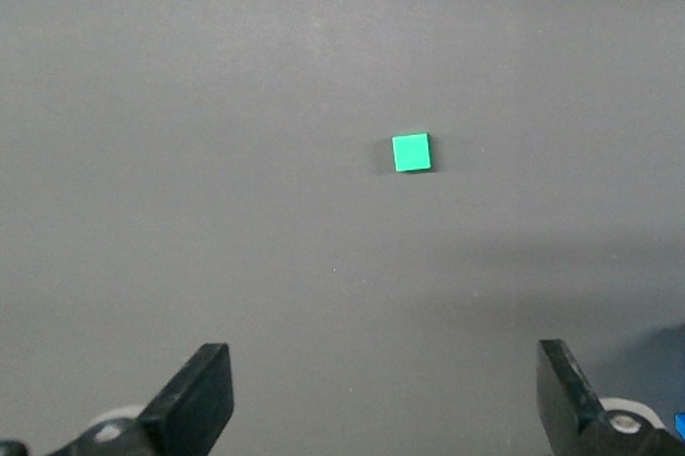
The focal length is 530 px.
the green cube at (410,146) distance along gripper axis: 0.383 meters
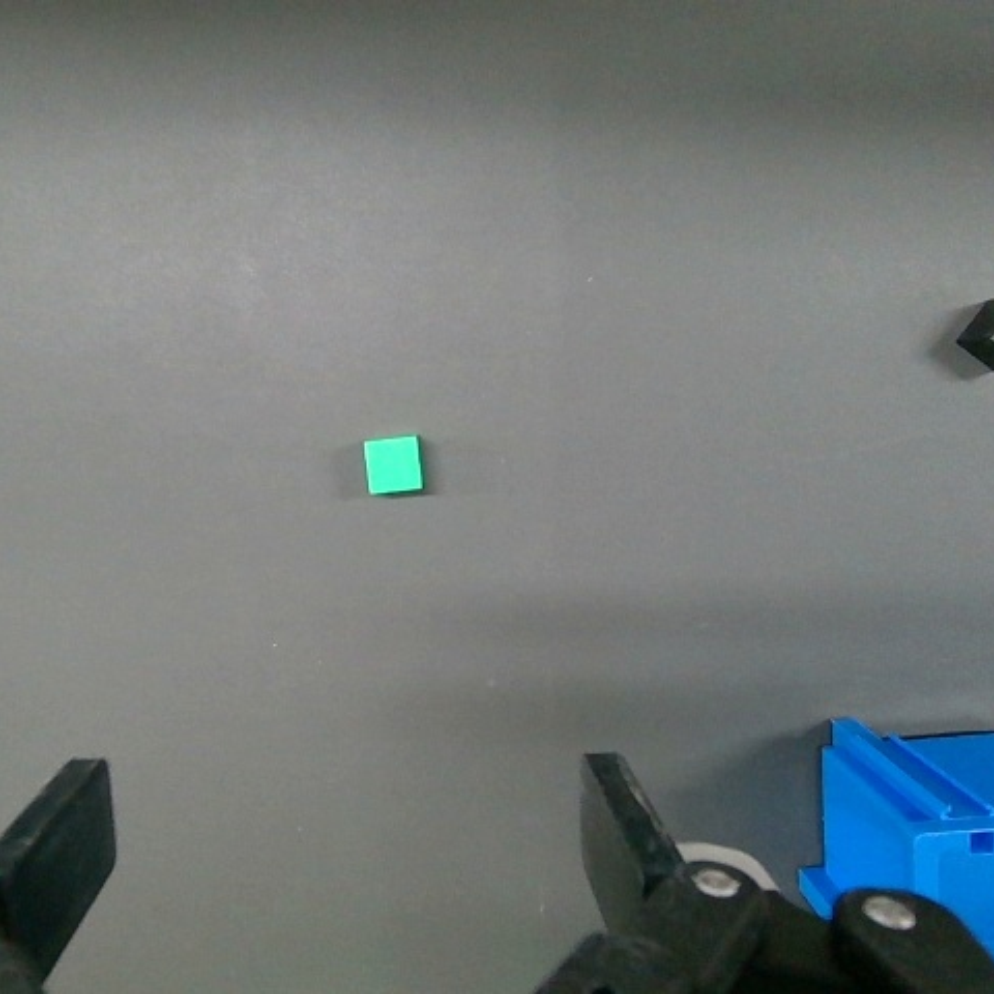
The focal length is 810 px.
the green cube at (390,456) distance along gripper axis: 0.384 meters
